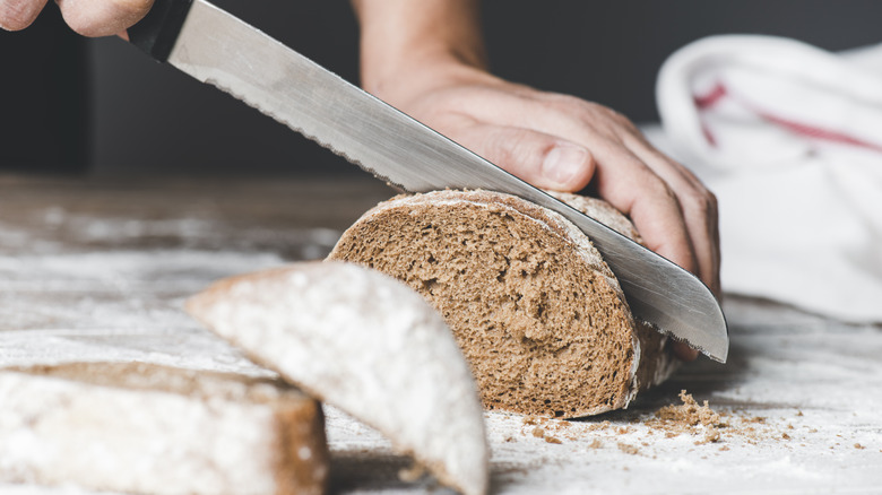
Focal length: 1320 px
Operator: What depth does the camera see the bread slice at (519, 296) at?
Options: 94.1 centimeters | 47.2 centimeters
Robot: 47.2 centimeters
